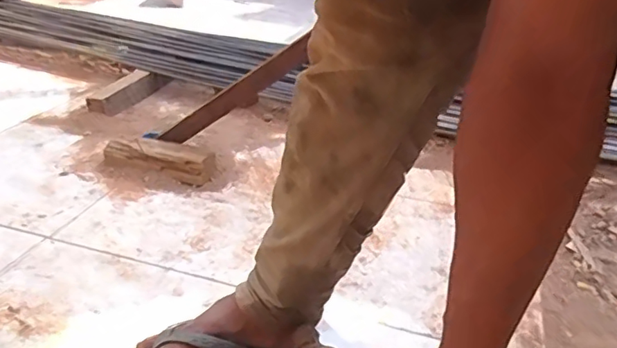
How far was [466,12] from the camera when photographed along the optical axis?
14.65 inches

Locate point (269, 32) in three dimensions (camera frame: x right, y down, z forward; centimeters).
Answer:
(-19.4, -66.4, 260.2)

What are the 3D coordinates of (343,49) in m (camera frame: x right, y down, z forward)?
(0.024, -0.089, 0.399)

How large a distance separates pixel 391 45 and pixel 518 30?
0.11 metres

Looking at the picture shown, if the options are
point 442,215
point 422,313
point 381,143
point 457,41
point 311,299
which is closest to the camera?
point 457,41

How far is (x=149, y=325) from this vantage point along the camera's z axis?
0.70 meters

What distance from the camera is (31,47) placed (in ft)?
5.67

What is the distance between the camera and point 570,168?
0.34m

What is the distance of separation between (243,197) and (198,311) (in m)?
0.35

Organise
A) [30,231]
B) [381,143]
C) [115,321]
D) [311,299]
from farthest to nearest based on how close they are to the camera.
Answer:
[30,231] → [115,321] → [311,299] → [381,143]

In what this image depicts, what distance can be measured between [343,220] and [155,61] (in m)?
1.30

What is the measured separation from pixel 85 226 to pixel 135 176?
18.0 centimetres

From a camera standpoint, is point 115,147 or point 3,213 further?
point 115,147

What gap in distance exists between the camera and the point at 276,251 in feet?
1.81

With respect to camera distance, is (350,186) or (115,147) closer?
(350,186)

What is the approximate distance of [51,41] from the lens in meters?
1.74

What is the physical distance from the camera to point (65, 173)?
1.07m

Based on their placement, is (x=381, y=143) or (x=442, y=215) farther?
(x=442, y=215)

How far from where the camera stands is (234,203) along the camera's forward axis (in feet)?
3.39

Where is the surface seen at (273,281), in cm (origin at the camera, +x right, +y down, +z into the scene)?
(-3.8, 11.8, 56.4)

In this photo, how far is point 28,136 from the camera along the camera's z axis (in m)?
1.21

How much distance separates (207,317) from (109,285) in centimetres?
23.7

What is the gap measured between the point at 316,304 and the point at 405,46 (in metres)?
0.34
